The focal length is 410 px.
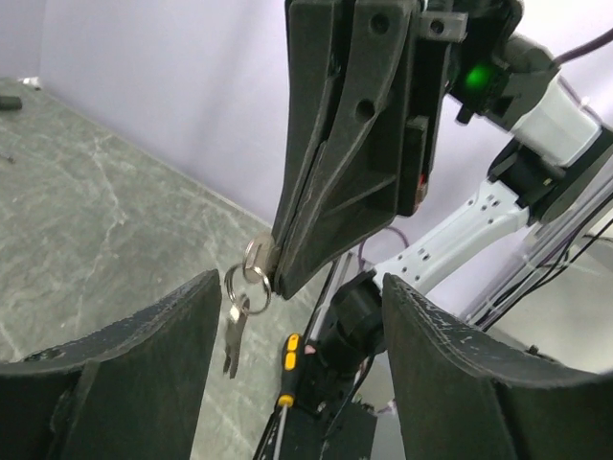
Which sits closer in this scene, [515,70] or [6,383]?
[6,383]

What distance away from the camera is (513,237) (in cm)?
73.5

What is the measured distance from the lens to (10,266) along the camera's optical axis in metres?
0.483

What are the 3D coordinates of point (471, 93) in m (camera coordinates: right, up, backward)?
(0.112, 0.093, -0.277)

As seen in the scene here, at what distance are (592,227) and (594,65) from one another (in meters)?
0.255

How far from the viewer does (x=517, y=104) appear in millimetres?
278

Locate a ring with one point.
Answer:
(248, 286)

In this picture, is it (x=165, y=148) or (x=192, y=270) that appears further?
(x=165, y=148)

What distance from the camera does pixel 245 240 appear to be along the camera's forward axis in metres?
0.720

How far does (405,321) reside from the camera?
0.358ft

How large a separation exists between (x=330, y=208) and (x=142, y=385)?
4.24 inches

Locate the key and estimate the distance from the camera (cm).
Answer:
[260,256], 16.2 cm

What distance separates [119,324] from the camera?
9.8 centimetres

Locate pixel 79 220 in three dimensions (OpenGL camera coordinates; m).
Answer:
(-0.319, 0.013, -0.587)

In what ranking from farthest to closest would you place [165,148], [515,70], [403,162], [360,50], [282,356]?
[165,148], [282,356], [515,70], [403,162], [360,50]

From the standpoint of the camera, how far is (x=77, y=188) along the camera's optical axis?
0.635 meters

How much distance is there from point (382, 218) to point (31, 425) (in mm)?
171

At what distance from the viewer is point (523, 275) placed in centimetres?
72.1

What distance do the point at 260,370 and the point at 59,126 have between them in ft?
1.838
